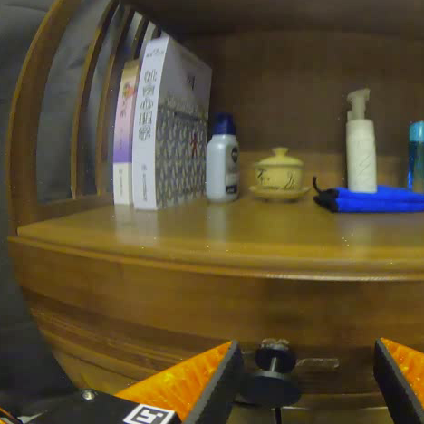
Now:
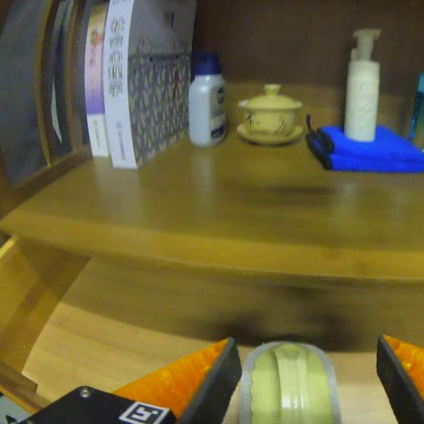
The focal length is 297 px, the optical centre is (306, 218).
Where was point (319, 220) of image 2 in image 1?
[328, 238]
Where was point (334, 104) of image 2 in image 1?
[337, 167]
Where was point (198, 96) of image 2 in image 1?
[215, 153]
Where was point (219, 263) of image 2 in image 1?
[233, 259]
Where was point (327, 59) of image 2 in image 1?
[328, 129]
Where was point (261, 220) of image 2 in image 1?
[273, 238]
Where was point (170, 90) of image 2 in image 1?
[190, 149]
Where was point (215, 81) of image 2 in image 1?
[229, 141]
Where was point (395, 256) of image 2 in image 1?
[405, 255]
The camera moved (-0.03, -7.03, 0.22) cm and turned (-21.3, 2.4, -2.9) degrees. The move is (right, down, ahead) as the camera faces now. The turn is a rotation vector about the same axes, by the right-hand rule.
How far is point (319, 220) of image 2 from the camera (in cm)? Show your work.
Match in image 1: (328, 238)
Lens distortion: small
With the camera's turn undone = (328, 238) rotated by (21.3, -2.4, 2.9) degrees = (318, 126)
Parallax in y = 126 − 220 = -94 px
Pixels from centre = 126 − 218 = -92 px
Depth = (focal length × move down − pixels from centre × move ahead) / parallax = (297 × (-7.03) − (-92) × 0.22) / (-94) = (-2087.91 − (-20.24)) / (-94) = -2067.67 / (-94) = 22.0 cm
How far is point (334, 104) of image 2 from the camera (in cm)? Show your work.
Match in image 1: (337, 167)
Lens distortion: too large to triangulate
Depth by eye ≈ 44.1 cm
